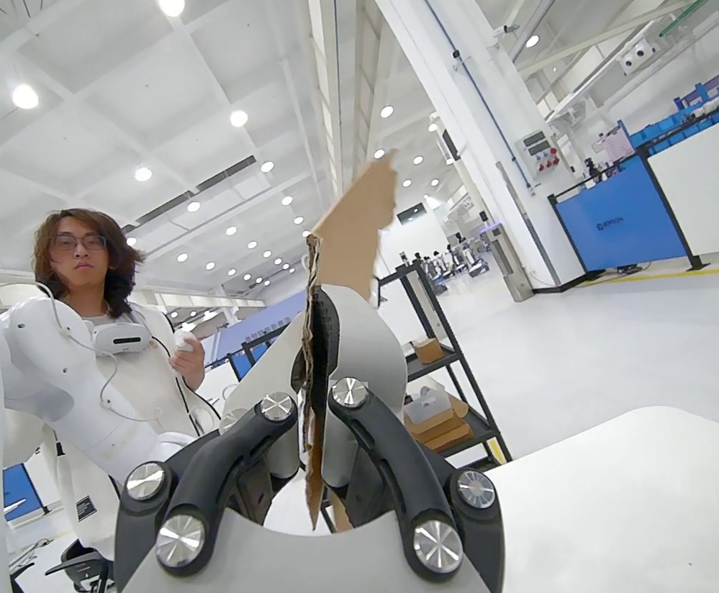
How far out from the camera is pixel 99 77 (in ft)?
8.838

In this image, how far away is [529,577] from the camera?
0.375 meters

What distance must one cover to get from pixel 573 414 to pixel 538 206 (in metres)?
2.323

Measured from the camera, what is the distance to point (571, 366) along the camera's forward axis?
2394 millimetres

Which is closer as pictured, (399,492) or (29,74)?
(399,492)

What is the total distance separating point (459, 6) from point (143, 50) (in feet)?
9.240

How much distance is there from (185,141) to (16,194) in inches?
71.70

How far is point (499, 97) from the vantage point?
3.328m

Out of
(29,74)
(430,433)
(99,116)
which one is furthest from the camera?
(99,116)

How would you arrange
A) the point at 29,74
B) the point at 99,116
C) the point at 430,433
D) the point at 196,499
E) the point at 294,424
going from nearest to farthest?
the point at 196,499 < the point at 294,424 < the point at 430,433 < the point at 29,74 < the point at 99,116

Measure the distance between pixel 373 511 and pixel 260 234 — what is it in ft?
18.621

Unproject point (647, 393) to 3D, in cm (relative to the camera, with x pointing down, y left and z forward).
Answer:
(48.1, -141.4, 177.0)

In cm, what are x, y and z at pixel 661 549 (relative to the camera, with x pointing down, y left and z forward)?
(25.1, -30.2, 33.9)

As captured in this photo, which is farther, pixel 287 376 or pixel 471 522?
pixel 287 376

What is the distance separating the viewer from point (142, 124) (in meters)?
3.382

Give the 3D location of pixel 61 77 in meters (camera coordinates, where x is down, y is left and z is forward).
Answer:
(-1.805, 2.436, 2.515)

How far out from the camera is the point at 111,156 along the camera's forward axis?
11.518 feet

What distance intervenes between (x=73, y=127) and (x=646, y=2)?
6.725 m

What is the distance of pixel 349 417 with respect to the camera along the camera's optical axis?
0.261 ft

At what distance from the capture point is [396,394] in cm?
9.5

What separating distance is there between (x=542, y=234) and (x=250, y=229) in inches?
158.06

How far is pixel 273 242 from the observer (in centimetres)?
546.3
